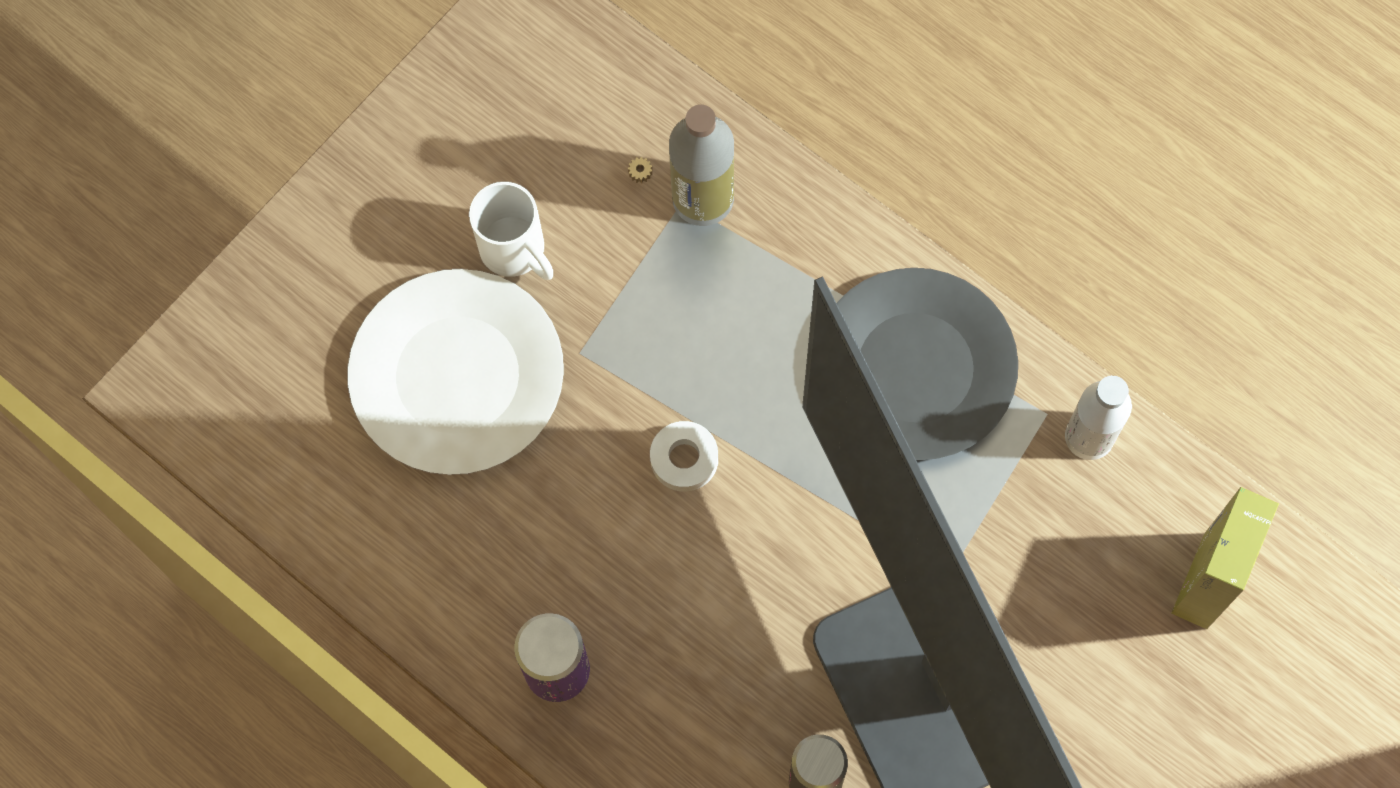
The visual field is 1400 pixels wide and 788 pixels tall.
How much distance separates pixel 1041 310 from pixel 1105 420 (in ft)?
2.90

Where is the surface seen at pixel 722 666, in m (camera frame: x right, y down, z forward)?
(0.023, 0.275, 2.349)

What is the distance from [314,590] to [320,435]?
166mm

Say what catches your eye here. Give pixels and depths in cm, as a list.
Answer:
- can [552,657]: 223.1 cm
- plate [455,371]: 244.5 cm

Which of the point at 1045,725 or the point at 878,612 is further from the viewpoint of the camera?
the point at 878,612

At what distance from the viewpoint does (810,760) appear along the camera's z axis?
2.19 meters

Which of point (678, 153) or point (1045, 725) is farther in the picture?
point (678, 153)

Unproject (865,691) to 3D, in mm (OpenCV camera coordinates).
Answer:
(166, 298, 2329)

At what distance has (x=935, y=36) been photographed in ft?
10.80

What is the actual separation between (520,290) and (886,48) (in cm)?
102.1

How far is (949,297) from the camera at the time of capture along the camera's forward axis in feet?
8.05

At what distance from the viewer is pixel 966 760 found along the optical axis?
2.31 meters

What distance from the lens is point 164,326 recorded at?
246.9 centimetres

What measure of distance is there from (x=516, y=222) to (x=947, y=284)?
0.47m

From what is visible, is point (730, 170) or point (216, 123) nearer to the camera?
point (730, 170)

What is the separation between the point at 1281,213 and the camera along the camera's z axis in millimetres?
3204

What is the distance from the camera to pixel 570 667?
7.311 feet

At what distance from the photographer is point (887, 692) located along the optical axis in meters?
2.33
